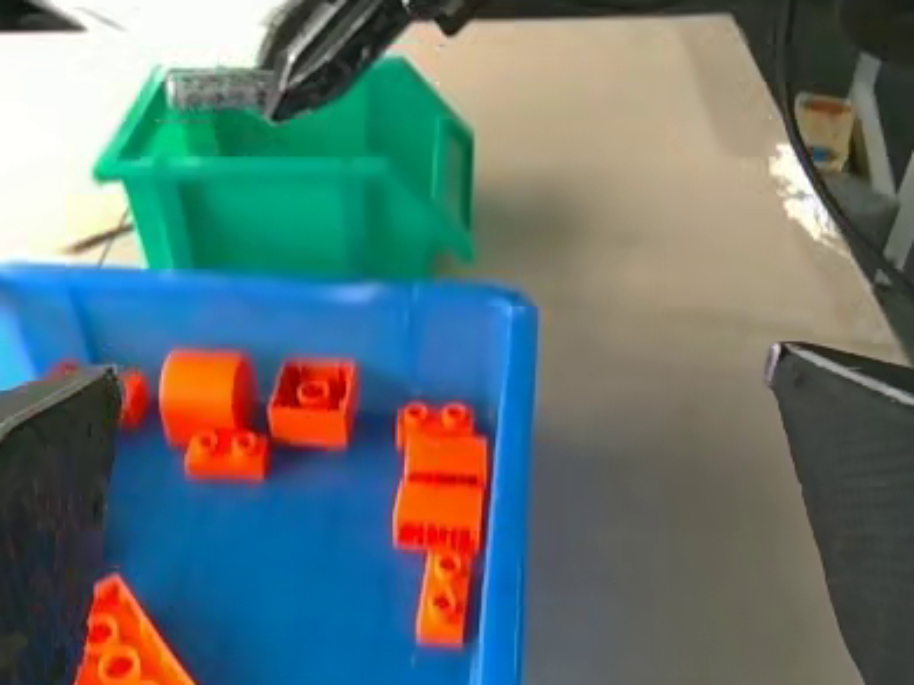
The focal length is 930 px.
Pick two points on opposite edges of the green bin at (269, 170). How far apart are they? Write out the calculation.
Actual span: about 17.3 cm
Edges: (96, 174), (470, 166)
Span in the image = sqrt((470 - 96)^2 + (174 - 166)^2) = 374 px
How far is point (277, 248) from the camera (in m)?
0.403
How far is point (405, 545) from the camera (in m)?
0.307
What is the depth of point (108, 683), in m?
0.265
